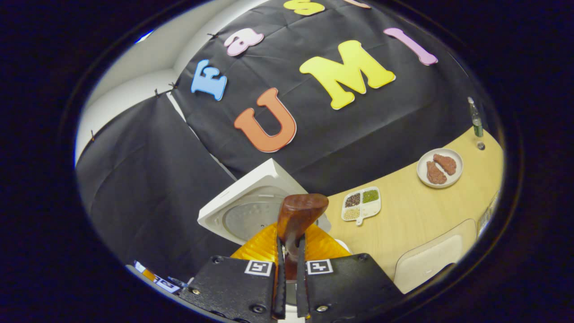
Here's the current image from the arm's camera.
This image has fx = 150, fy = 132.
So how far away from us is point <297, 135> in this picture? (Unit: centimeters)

66.4 cm

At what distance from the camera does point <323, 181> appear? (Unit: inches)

28.1 in

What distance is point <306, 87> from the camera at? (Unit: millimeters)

553 mm

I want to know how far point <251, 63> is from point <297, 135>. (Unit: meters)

0.509 m

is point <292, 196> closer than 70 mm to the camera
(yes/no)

no

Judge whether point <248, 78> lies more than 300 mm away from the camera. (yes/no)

yes

